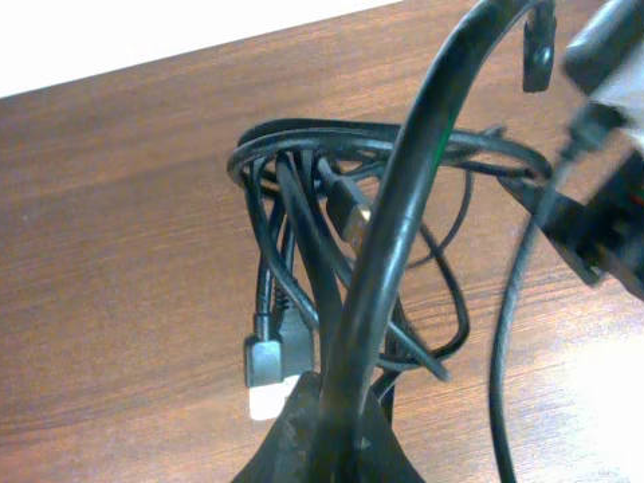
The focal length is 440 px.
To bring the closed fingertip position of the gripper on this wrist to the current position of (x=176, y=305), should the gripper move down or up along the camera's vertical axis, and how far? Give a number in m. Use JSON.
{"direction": "down", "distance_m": 0.038}

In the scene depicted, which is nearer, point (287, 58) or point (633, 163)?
point (633, 163)

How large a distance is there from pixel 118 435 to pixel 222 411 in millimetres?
113

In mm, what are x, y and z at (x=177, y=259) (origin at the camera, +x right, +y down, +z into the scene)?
(-166, 21, 511)

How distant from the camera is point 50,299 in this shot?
510 millimetres

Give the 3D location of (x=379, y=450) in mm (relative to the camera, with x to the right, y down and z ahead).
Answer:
(8, 30, 62)

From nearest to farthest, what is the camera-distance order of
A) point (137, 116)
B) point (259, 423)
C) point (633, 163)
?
point (633, 163) → point (259, 423) → point (137, 116)

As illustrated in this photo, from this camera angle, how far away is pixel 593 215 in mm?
189

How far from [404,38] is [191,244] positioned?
1.232ft

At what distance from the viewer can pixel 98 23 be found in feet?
1.652

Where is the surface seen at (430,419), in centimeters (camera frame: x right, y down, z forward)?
(11.5, 18.8, 45.4)

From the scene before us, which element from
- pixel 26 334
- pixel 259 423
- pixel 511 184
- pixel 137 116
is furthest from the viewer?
pixel 137 116

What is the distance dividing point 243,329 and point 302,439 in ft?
1.430

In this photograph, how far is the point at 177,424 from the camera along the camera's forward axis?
0.470 meters

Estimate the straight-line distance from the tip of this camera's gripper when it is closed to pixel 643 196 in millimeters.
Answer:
166

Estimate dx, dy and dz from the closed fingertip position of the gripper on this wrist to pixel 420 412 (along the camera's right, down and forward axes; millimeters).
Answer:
(102, 147, 361)

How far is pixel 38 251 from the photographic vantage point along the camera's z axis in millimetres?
525

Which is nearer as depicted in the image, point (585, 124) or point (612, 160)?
point (585, 124)

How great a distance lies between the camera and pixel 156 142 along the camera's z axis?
547 millimetres

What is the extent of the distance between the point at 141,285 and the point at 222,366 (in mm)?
133

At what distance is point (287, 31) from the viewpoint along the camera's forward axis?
0.572 meters

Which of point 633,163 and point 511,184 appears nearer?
point 633,163

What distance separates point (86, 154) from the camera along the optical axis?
0.550 metres

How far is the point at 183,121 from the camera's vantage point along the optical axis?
21.73 inches

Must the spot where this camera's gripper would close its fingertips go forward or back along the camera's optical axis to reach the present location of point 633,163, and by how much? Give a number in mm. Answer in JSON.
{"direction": "forward", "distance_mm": 87}

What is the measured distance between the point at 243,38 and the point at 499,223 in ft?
1.318

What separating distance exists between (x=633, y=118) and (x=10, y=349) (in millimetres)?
602
